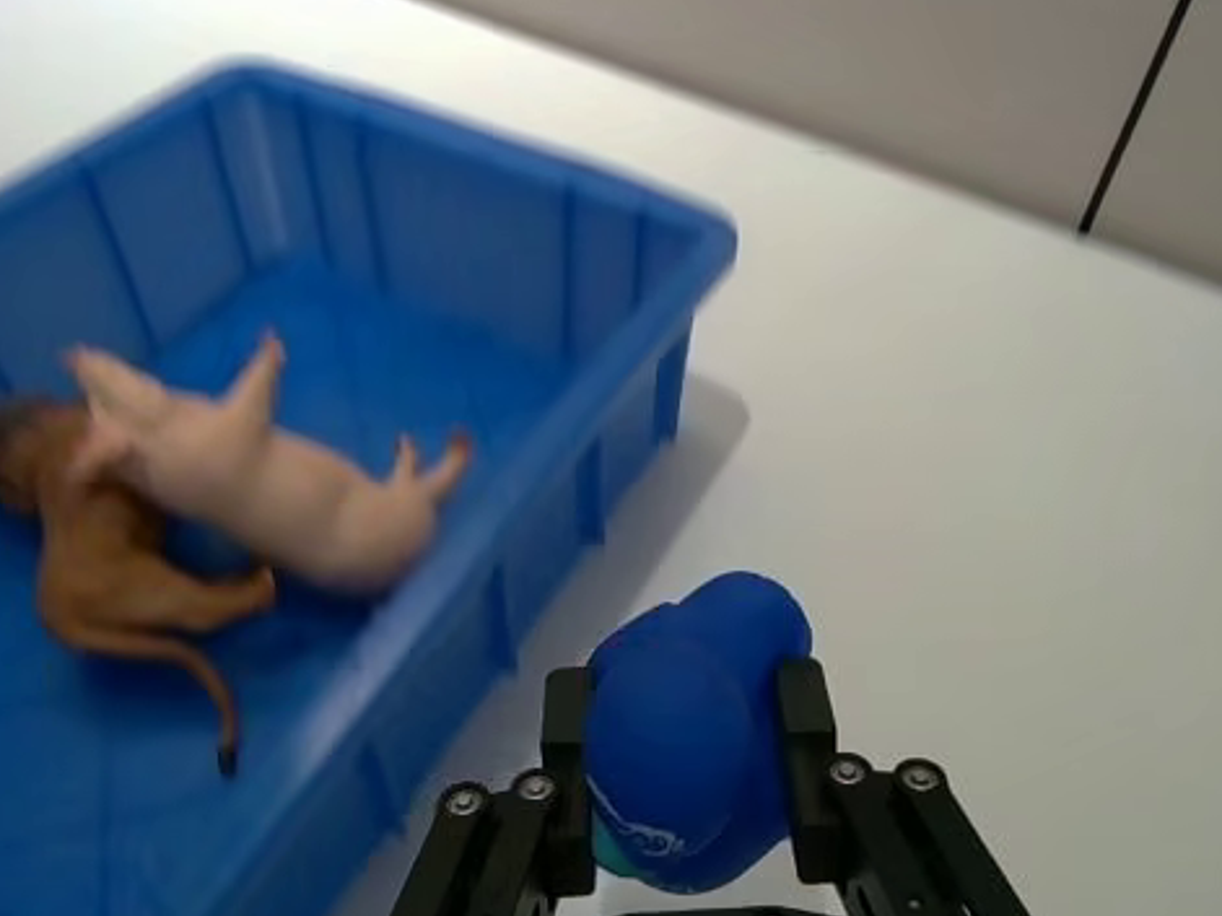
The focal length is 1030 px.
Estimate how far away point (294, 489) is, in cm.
24.0
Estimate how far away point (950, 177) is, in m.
0.439
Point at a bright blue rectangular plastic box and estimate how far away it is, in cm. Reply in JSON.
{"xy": [55, 888], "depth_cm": 21.4}
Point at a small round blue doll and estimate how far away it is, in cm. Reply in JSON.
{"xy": [686, 771], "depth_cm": 15.0}
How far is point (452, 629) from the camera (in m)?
0.217
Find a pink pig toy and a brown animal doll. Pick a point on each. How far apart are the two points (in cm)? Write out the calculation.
Pink pig toy: at (201, 455), depth ≈ 23.2 cm
Brown animal doll: at (115, 598), depth ≈ 23.1 cm
Difference across the image ≈ 3.8 cm
Depth difference = 23.2 - 23.1 = 0.1 cm
Distance = √(difference across the image² + depth difference²) = √(3.8² + 0.1²) = 3.8 cm
